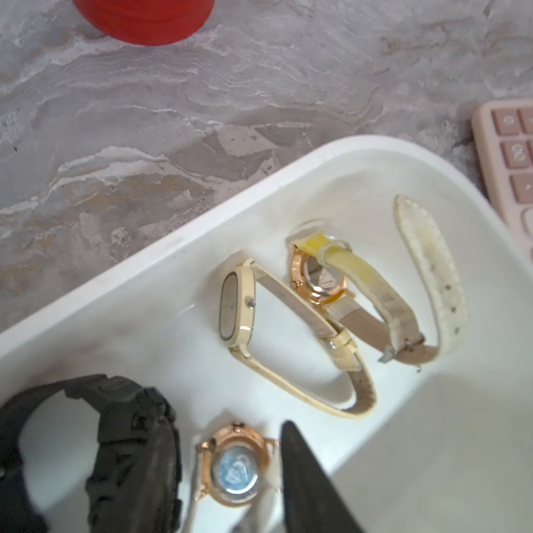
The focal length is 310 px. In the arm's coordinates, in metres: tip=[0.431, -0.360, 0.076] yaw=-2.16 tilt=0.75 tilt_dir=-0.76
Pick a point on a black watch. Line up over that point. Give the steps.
Black watch: pixel (78, 458)
Going straight down, the gripper lands at: (209, 409)
Offset right in the picture ≈ -0.055 m
Offset up in the picture ≈ -0.016 m
Picture right, in the arm's axes = (cos(yaw), sin(yaw)) = (cos(-2.16), sin(-2.16)) = (-0.556, -0.831)
Picture up, in the arm's axes = (-sin(yaw), cos(yaw)) = (0.831, -0.556)
Move = offset right · picture right + offset up · picture up = -0.055 · (-0.556, -0.831) + (-0.016) · (0.831, -0.556) = (0.017, 0.055) m
Goal = tip + move = (0.431, -0.360) + (0.017, 0.055) = (0.448, -0.305) m
Length of the move = √(0.017² + 0.055²) = 0.058 m
Already lined up (within 0.02 m)? 0.058 ≥ 0.02, so no
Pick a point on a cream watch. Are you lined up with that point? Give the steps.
Cream watch: pixel (237, 308)
Going straight down, the gripper lands at: (209, 409)
Offset right in the picture ≈ 0.008 m
Offset up in the picture ≈ 0.039 m
Picture right, in the arm's axes = (cos(yaw), sin(yaw)) = (cos(-2.16), sin(-2.16)) = (-0.556, -0.831)
Picture up, in the arm's axes = (-sin(yaw), cos(yaw)) = (0.831, -0.556)
Move = offset right · picture right + offset up · picture up = 0.008 · (-0.556, -0.831) + 0.039 · (0.831, -0.556) = (0.028, -0.028) m
Goal = tip + move = (0.431, -0.360) + (0.028, -0.028) = (0.459, -0.388) m
Length of the move = √(0.028² + (-0.028)²) = 0.040 m
Lined up (within 0.02 m)? 0.040 ≥ 0.02, so no
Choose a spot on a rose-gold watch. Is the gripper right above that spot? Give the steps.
Rose-gold watch: pixel (235, 472)
Going straight down, the gripper lands at: (209, 409)
Offset right in the picture ≈ 0.011 m
Offset up in the picture ≈ -0.024 m
Picture right, in the arm's axes = (cos(yaw), sin(yaw)) = (cos(-2.16), sin(-2.16)) = (-0.556, -0.831)
Picture up, in the arm's axes = (-sin(yaw), cos(yaw)) = (0.831, -0.556)
Move = offset right · picture right + offset up · picture up = 0.011 · (-0.556, -0.831) + (-0.024) · (0.831, -0.556) = (-0.026, 0.004) m
Goal = tip + move = (0.431, -0.360) + (-0.026, 0.004) = (0.405, -0.356) m
Length of the move = √((-0.026)² + 0.004²) = 0.026 m
Lined up (within 0.02 m)? 0.026 ≥ 0.02, so no
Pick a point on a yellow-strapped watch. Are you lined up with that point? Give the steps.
Yellow-strapped watch: pixel (319, 279)
Going straight down, the gripper lands at: (209, 409)
Offset right in the picture ≈ 0.054 m
Offset up in the picture ≈ 0.056 m
Picture right, in the arm's axes = (cos(yaw), sin(yaw)) = (cos(-2.16), sin(-2.16)) = (-0.556, -0.831)
Picture up, in the arm's axes = (-sin(yaw), cos(yaw)) = (0.831, -0.556)
Move = offset right · picture right + offset up · picture up = 0.054 · (-0.556, -0.831) + 0.056 · (0.831, -0.556) = (0.017, -0.076) m
Goal = tip + move = (0.431, -0.360) + (0.017, -0.076) = (0.448, -0.436) m
Length of the move = √(0.017² + (-0.076)²) = 0.078 m
Lined up (within 0.02 m)? 0.078 ≥ 0.02, so no
